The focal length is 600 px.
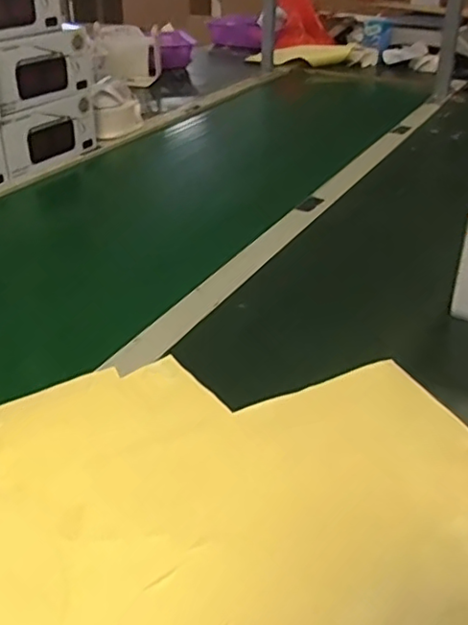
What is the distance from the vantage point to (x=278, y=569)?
399 millimetres

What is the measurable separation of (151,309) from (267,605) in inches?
40.89

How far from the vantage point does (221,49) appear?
6.196ft

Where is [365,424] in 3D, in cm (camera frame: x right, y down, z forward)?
(10.7, 9.0, 51.0)

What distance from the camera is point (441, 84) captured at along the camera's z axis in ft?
4.47

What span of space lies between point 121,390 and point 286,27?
1.76m

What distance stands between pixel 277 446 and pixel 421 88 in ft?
4.72

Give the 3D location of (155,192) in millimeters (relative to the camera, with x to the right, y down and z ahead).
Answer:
(-181, -279, 1377)

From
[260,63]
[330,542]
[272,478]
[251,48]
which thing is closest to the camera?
[330,542]

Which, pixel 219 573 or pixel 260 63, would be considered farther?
pixel 260 63

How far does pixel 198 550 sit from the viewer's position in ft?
1.33

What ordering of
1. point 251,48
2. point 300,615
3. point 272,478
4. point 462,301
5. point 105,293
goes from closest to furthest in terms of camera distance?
point 300,615
point 272,478
point 462,301
point 105,293
point 251,48

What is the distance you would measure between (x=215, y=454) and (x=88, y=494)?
9.7 centimetres

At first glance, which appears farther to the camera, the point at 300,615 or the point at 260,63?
the point at 260,63

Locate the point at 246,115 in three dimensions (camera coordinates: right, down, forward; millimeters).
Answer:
(38, -577, 1721)

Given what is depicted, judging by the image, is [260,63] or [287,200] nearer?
[260,63]

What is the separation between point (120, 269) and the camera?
51.00 inches

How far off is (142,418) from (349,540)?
184mm

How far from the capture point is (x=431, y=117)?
4.083 ft

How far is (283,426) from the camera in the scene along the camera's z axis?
511 millimetres

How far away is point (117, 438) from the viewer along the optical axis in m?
0.49

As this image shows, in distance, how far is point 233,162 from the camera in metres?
1.76

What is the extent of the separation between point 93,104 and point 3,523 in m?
0.82
